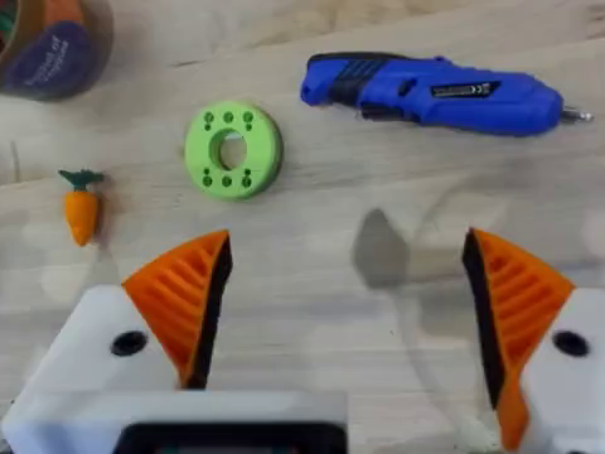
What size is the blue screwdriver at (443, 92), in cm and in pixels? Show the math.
Physical size ≈ 22.1 cm
Opposite edges: (305, 75), (580, 109)
Size in the image = √((580 − 305)² + (109 − 75)²) = 277 px
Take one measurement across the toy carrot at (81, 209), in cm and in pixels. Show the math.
Physical size ≈ 7.2 cm
Opposite edges: (81, 170), (81, 245)
Size in the image = 245 − 170 = 75 px
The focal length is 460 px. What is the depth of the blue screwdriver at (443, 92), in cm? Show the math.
Depth = focal length × physical size / size in the image = 460 × 22.1 / 277 = 36.7 cm
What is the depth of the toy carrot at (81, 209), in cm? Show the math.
Depth = focal length × physical size / size in the image = 460 × 7.2 / 75 = 44.2 cm
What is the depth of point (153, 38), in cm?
45.2
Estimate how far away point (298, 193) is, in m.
0.418
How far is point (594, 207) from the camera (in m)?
0.362
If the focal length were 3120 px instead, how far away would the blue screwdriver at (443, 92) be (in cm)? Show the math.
Depth = focal length × physical size / size in the image = 3120 × 22.1 / 277 = 248.9 cm
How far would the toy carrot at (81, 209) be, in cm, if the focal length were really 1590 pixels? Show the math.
Depth = focal length × physical size / size in the image = 1590 × 7.2 / 75 = 152.6 cm
